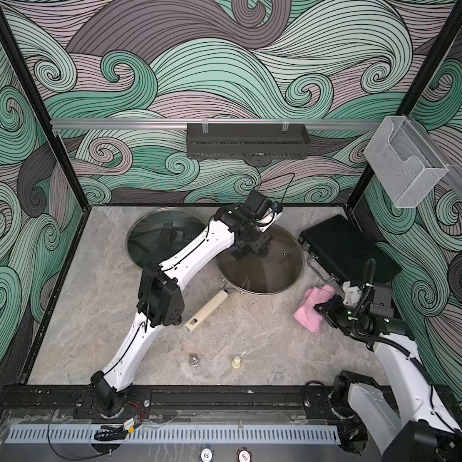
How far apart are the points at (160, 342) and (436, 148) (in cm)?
99.4
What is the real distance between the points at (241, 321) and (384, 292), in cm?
42.4
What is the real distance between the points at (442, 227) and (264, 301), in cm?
56.2
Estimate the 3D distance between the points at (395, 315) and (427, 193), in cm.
42.9
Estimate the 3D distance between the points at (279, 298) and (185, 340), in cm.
34.4
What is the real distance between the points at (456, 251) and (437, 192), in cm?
17.7
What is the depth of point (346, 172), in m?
1.158
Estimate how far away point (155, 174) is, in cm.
116.6
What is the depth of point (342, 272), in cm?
94.9
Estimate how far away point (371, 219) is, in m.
1.138
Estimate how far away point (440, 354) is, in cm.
80.8
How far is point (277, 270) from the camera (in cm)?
116.5
